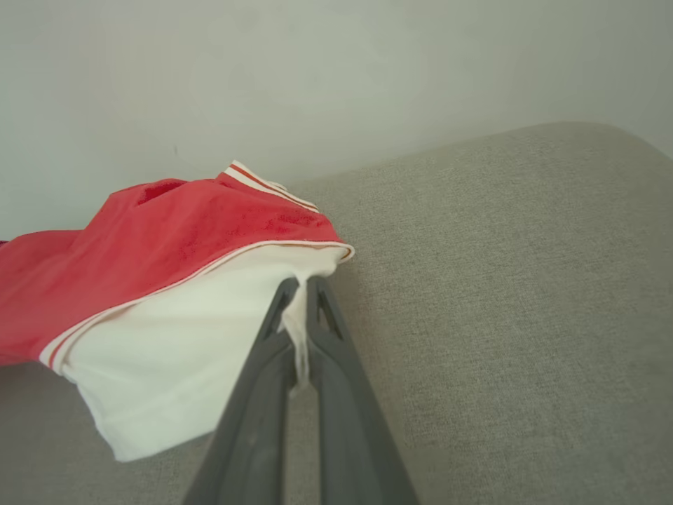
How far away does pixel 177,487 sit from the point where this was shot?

17 cm.

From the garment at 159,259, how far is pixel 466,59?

44 cm.

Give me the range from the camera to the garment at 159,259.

21 cm.

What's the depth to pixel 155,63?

41 cm.

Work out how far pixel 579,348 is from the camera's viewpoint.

20 cm.

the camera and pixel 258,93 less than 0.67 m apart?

Yep.

